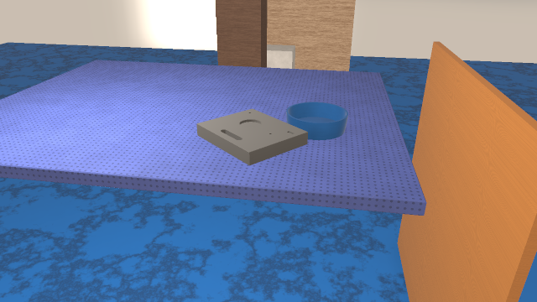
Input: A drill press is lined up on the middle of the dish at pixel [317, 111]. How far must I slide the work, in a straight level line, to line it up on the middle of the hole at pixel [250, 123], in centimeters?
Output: 16
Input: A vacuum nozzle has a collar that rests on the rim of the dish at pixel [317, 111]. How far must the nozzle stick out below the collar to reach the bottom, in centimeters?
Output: 4
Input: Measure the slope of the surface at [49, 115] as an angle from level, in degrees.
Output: 0
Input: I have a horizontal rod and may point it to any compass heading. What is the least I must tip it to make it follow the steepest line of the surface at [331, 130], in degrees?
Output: 83
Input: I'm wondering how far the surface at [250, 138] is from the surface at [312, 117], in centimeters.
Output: 25
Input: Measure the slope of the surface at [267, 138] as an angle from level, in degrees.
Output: 0
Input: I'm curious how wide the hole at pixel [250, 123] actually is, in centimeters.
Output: 5
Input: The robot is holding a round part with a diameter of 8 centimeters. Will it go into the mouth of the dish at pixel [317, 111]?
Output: Yes.
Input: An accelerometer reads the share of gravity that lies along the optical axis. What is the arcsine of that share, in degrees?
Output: 25
